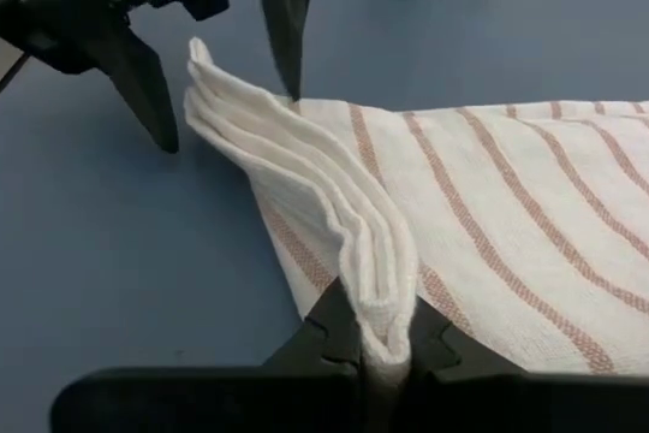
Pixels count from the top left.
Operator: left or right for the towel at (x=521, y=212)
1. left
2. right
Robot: 2
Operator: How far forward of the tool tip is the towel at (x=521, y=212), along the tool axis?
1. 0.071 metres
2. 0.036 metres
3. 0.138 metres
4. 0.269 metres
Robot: 1
